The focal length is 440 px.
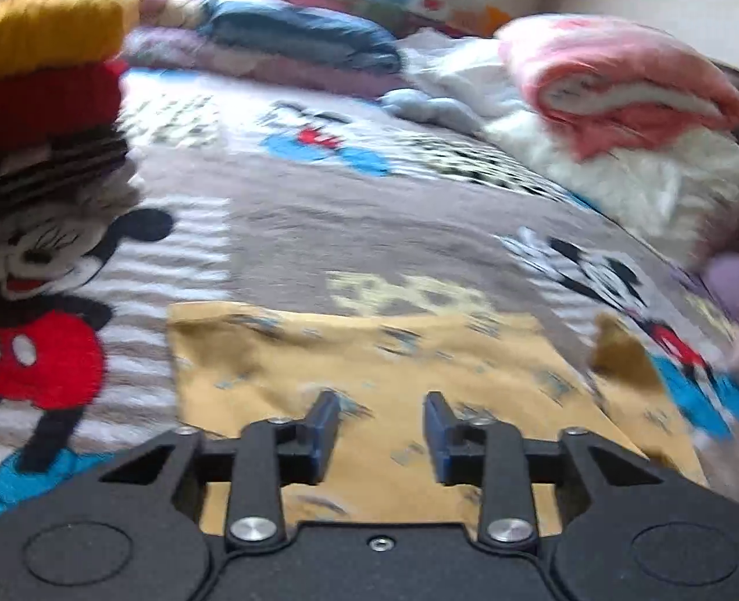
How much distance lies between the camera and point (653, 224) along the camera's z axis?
664mm

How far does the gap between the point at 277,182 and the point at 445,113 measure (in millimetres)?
678

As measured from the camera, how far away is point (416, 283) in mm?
357

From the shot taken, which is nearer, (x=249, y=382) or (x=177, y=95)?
(x=249, y=382)

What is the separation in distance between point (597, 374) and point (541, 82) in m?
0.692

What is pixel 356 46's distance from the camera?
1036 millimetres

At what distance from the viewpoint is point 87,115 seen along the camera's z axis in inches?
10.24

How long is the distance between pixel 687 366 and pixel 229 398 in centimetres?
44.7

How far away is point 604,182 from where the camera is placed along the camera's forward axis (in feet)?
2.441

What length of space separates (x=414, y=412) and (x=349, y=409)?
38 millimetres

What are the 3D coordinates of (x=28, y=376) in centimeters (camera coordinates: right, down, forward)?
(-17.8, 3.9, 17.3)

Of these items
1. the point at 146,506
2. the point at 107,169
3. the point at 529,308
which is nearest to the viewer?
the point at 146,506

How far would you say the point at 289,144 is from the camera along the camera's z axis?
1.855ft

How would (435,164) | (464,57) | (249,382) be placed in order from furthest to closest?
(464,57), (435,164), (249,382)

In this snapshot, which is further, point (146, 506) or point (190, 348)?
point (190, 348)

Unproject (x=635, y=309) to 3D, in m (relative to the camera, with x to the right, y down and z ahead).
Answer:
(0.319, 0.010, 0.454)

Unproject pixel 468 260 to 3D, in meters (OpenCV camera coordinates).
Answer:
(0.097, -0.039, 0.418)

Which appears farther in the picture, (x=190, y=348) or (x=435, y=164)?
(x=435, y=164)

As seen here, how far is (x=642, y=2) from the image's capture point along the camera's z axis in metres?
1.055

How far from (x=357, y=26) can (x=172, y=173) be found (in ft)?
2.986

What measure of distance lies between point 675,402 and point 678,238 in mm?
478

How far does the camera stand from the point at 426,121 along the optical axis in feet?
3.161

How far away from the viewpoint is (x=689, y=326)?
1.542 feet
